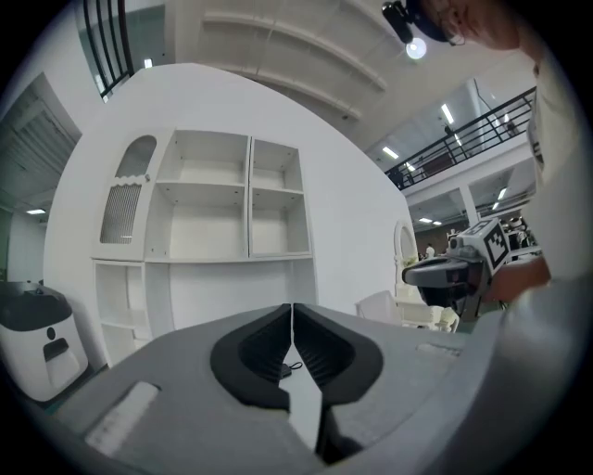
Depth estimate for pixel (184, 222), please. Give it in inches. Looks like 25.6 inches.
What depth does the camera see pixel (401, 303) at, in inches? It's 42.9 inches away.
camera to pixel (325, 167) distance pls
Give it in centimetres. I'd estimate 115.7 centimetres.
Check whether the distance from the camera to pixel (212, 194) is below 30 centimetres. No
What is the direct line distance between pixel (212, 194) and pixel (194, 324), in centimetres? It comes to 67.6 centimetres.
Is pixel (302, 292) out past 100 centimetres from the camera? No
